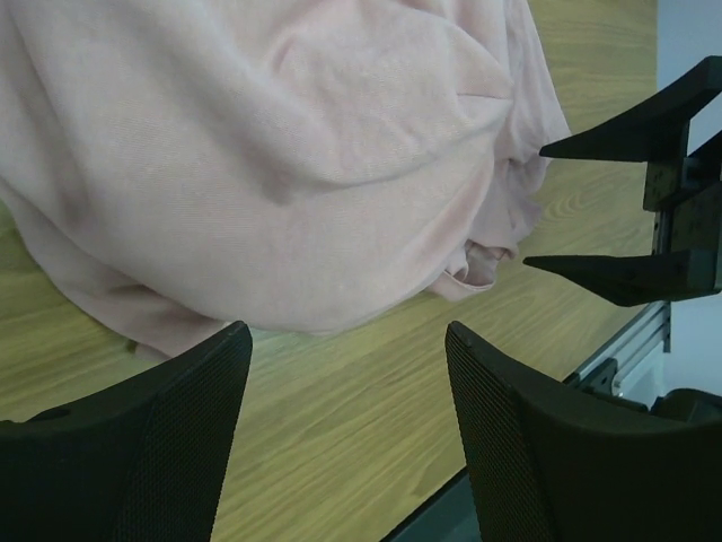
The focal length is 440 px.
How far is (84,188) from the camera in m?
0.137

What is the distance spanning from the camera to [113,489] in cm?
7.0

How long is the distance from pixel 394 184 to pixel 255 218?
0.070 meters

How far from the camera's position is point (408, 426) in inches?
12.66

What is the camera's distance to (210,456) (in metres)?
0.112

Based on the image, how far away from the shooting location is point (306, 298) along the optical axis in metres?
0.201

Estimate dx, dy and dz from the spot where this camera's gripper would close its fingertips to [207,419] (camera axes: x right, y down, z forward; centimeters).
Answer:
(-3.3, 1.7, -4.0)

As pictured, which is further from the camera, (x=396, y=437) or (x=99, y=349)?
(x=396, y=437)

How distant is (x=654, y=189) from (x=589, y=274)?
80 millimetres

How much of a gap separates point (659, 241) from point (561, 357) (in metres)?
0.211

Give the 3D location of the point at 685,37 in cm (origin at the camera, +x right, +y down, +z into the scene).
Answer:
(42.4, -31.4, 57.7)

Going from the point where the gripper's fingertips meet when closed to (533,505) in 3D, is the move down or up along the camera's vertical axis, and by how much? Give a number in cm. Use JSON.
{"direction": "down", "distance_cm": 2.0}

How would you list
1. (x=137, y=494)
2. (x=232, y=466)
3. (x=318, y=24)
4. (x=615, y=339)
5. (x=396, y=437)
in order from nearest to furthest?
(x=137, y=494) < (x=318, y=24) < (x=232, y=466) < (x=396, y=437) < (x=615, y=339)

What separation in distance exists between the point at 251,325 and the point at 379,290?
2.68 inches

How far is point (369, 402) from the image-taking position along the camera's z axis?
293 millimetres

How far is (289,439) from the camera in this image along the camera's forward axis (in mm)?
253

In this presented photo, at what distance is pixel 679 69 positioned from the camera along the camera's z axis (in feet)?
1.931

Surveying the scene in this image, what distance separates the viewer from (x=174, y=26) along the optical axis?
0.409ft

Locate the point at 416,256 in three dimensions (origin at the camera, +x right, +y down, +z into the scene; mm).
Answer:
(28, -10, 236)

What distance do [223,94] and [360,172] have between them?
6.1 centimetres

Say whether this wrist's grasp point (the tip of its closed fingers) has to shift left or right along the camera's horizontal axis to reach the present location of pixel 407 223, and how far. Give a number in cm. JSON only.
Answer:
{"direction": "right", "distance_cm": 2.8}

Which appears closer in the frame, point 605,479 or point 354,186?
point 605,479

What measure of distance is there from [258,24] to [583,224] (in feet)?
1.438

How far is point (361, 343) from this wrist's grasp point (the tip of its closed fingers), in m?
0.136

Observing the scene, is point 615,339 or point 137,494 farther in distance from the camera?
point 615,339

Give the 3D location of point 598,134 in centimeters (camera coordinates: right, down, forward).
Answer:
(16.2, -9.7, 30.2)

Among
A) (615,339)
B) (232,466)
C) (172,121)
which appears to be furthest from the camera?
(615,339)
